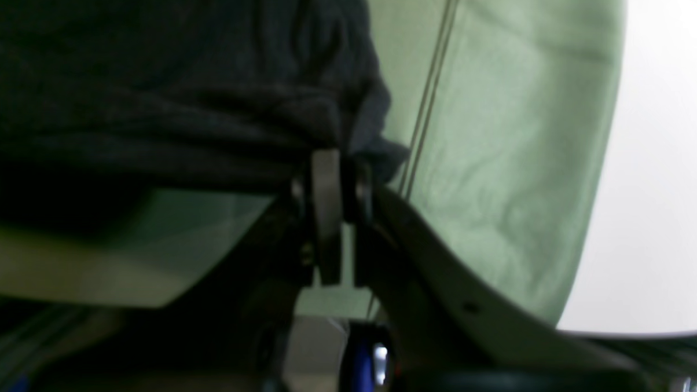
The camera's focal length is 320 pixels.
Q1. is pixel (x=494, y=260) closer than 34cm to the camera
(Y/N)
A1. Y.

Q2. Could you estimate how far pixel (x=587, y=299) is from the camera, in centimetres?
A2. About 30.4cm.

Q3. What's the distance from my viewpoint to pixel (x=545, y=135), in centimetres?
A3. About 27.8cm.

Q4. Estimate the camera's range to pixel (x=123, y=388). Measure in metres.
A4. About 0.037m.

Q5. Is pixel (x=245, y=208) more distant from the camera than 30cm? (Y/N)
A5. N.

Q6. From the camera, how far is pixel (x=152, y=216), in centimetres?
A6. About 20.1cm.

